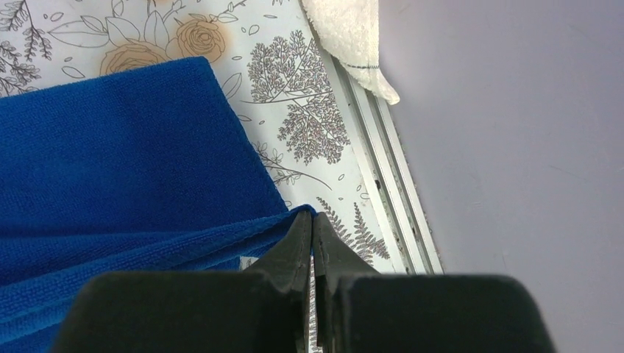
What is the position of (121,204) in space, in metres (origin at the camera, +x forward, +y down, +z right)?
(0.147, 0.011, -0.090)

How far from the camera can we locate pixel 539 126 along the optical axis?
18.6 centimetres

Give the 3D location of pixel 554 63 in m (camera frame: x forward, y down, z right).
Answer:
(0.167, -0.062, 0.127)

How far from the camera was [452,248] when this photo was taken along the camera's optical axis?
0.964ft

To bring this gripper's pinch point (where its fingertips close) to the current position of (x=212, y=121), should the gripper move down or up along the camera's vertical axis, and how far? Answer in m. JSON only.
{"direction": "up", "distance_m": 0.049}

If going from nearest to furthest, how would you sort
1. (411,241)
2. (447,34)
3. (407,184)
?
(447,34)
(411,241)
(407,184)

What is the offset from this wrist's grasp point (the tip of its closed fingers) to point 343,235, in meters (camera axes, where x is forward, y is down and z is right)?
(0.069, 0.021, 0.020)

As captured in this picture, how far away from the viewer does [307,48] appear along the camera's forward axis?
0.213 metres

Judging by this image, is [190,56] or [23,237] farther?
[190,56]

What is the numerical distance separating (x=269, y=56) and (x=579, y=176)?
7.70 inches

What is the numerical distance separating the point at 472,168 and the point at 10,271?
27.0 centimetres

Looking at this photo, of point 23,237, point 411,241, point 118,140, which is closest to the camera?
point 23,237

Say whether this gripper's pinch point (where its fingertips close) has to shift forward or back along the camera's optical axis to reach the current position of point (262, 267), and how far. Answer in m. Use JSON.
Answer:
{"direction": "back", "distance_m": 0.066}

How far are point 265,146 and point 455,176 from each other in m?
0.157

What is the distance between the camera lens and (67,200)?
14.0cm

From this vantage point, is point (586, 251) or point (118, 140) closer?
point (118, 140)

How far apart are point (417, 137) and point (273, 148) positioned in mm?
139

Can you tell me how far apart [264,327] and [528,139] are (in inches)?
8.37

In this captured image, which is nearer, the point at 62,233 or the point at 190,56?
the point at 62,233

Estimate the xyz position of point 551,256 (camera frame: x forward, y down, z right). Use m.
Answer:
(0.213, 0.051, 0.159)

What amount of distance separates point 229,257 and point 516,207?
0.195 metres

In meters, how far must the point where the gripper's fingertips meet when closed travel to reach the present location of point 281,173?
0.062

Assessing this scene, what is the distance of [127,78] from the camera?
0.527 ft

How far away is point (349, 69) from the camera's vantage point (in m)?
0.225

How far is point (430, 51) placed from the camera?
230 millimetres

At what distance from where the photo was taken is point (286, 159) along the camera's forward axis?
0.205 meters

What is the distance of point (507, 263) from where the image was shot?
0.246 metres
